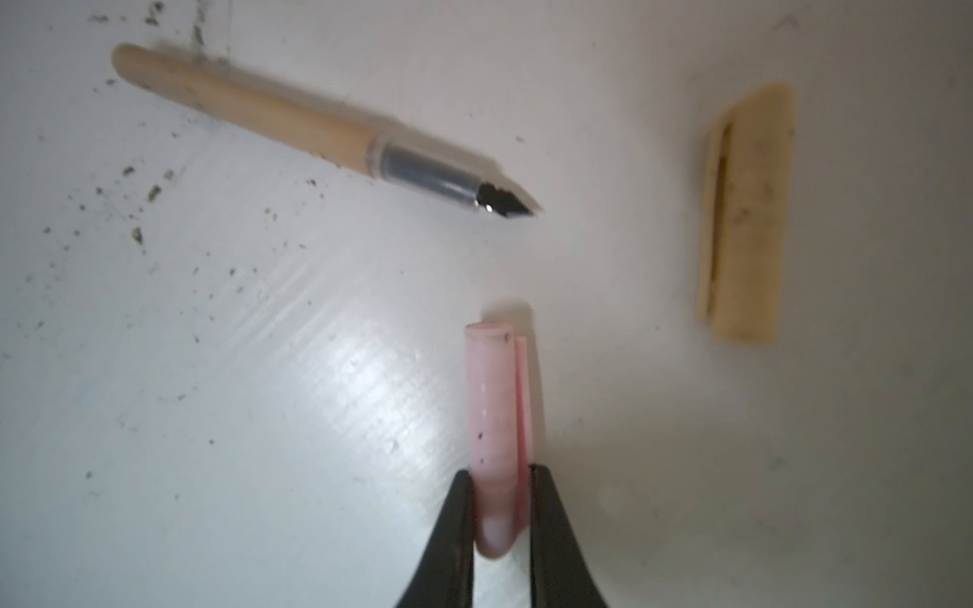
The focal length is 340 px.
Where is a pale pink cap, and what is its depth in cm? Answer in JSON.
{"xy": [489, 401], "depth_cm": 8.6}
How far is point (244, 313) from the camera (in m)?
0.102
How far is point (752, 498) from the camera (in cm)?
9.4
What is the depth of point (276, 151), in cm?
9.9
